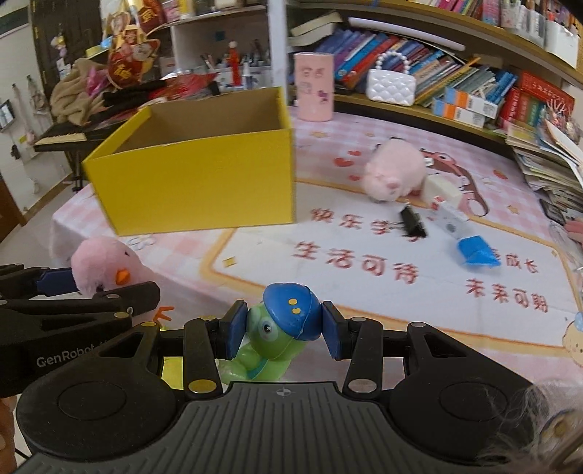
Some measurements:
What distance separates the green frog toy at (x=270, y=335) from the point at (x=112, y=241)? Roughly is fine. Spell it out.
twelve centimetres
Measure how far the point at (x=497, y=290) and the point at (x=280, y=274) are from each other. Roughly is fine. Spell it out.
twenty-five centimetres
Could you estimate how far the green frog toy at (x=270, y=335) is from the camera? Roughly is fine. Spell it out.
twelve centimetres
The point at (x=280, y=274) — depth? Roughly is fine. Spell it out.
twenty-seven centimetres
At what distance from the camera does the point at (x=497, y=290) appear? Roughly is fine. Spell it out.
twenty-four centimetres
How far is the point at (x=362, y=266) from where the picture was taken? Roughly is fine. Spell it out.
twenty-seven centimetres
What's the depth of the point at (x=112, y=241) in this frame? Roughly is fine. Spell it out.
fifteen centimetres
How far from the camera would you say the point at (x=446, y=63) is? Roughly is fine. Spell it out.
fifty centimetres
